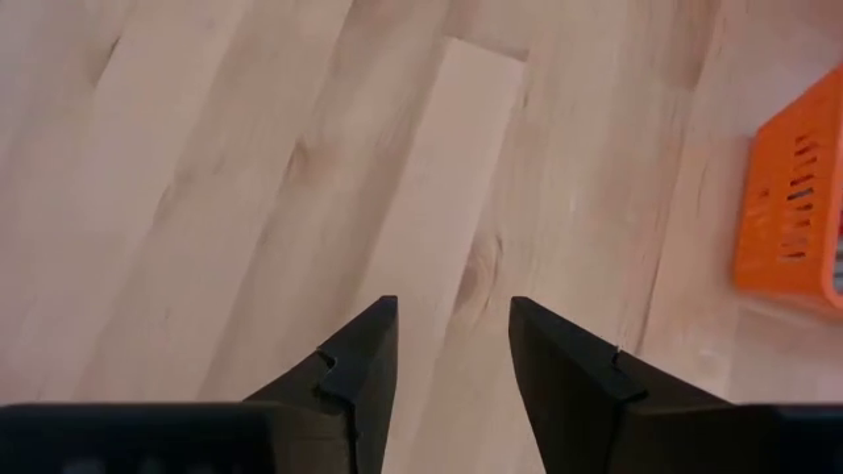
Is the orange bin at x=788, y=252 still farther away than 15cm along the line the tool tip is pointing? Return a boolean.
False

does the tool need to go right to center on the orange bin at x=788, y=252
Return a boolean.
True

